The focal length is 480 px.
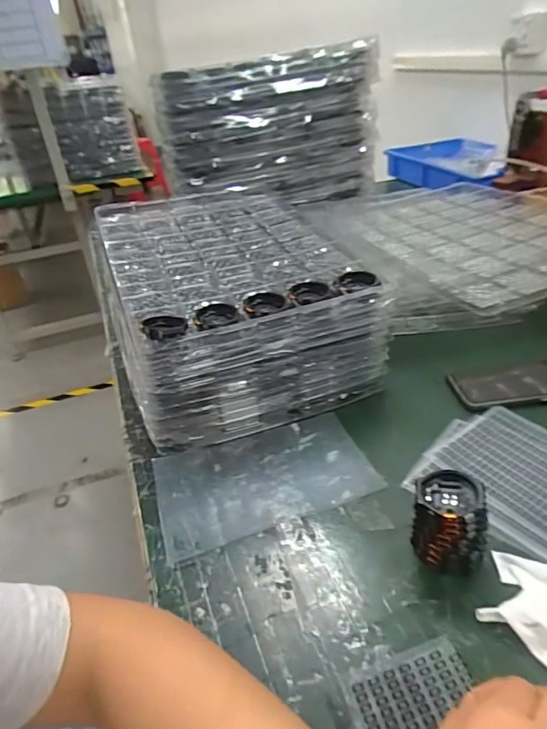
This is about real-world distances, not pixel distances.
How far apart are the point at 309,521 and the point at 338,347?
0.659 ft

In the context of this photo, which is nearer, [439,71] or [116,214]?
[116,214]

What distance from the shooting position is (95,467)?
162.1 cm

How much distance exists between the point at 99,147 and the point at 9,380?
114.5 centimetres

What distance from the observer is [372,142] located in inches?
41.70

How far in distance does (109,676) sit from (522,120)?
3.653 ft

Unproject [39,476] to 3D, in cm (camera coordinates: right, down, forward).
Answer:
(-78.7, 37.6, 163.5)

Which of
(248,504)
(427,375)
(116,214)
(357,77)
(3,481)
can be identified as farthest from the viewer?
(3,481)

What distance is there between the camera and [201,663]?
0.847 ft

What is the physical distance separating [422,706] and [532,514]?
0.680 ft

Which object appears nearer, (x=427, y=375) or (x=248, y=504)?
(x=248, y=504)

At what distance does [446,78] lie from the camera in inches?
61.50

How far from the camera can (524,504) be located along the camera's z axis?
46.1 cm

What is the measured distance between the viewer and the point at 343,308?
53.7 centimetres

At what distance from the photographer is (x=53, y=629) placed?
255 millimetres

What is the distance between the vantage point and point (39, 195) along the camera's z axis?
1900 mm

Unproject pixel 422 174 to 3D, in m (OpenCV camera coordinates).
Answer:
(0.402, -0.513, 1.306)

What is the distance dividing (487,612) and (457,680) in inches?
2.24

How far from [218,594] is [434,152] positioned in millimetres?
1564

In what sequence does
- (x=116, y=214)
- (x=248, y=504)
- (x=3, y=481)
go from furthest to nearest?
1. (x=3, y=481)
2. (x=116, y=214)
3. (x=248, y=504)

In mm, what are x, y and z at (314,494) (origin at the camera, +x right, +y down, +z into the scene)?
(42, 132, 491)

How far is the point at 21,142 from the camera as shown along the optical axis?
1819mm

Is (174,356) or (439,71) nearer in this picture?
(174,356)
